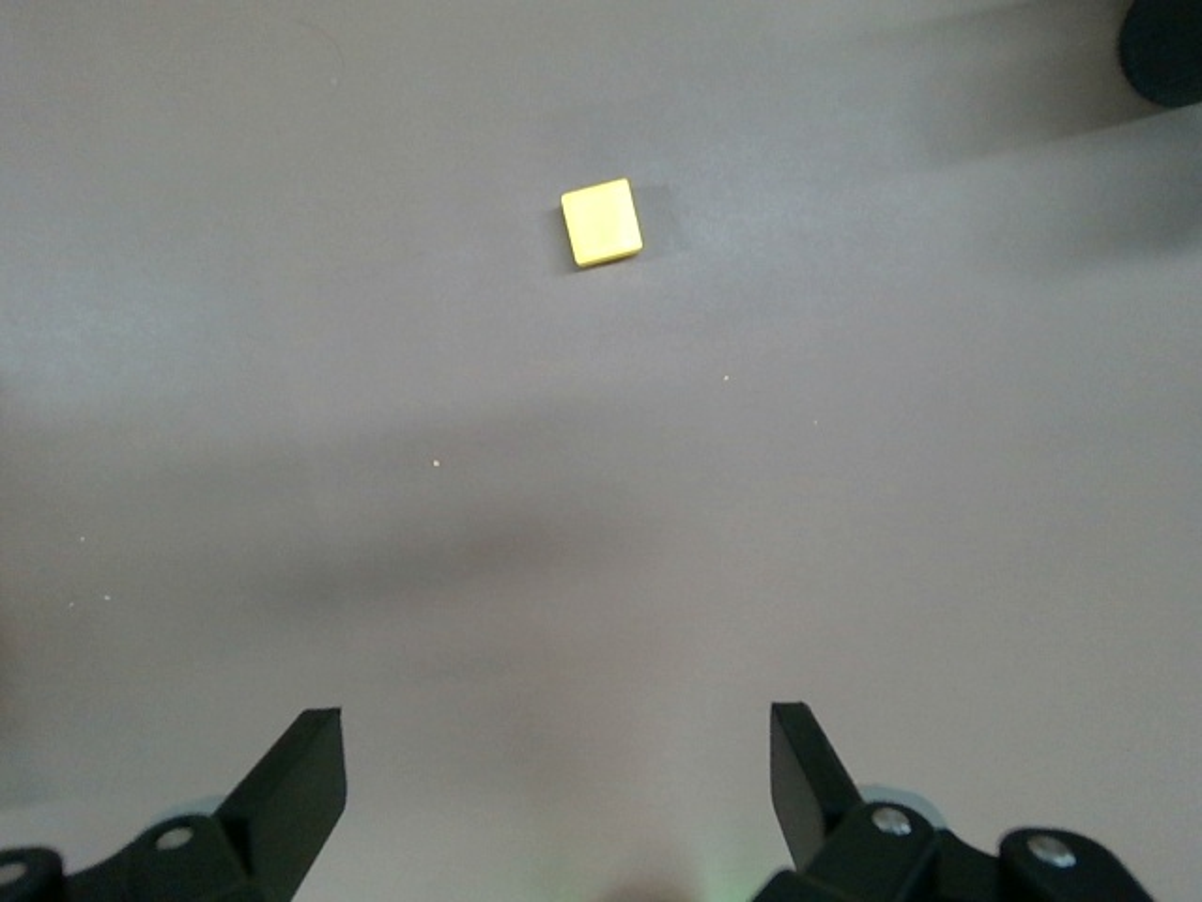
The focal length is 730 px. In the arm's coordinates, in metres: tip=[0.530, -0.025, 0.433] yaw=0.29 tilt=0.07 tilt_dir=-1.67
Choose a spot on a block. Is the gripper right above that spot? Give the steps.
Block: pixel (601, 222)
Spot straight below the gripper: (601, 429)
Offset right in the picture ≈ 0.003 m
Offset up in the picture ≈ 0.155 m
Picture right, in the arm's axes = (cos(yaw), sin(yaw)) = (cos(0.29), sin(0.29)) = (0.958, 0.286)
Picture up, in the arm's axes = (-sin(yaw), cos(yaw)) = (-0.286, 0.958)
Move = offset right × picture right + offset up × picture up = 0.003 × (0.958, 0.286) + 0.155 × (-0.286, 0.958) = (-0.041, 0.149) m
New position = tip + move = (0.530, -0.025) + (-0.041, 0.149) = (0.489, 0.124) m
Length of the move = √((-0.041)² + 0.149²) = 0.155 m
Lined up (within 0.02 m)? 0.155 ≥ 0.02, so no
